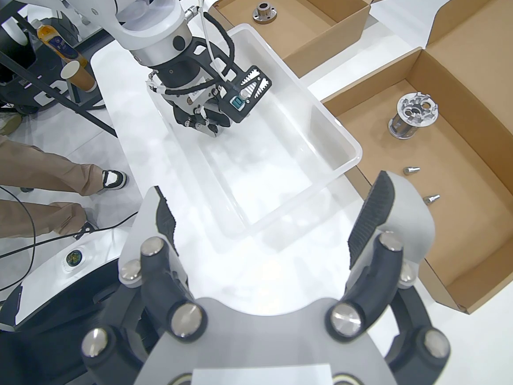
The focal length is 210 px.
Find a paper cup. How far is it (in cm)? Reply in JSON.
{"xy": [80, 74], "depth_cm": 68.3}
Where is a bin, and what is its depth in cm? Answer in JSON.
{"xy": [349, 143], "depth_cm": 26.4}
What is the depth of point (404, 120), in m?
0.307
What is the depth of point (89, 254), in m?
0.591
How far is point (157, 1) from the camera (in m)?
0.214
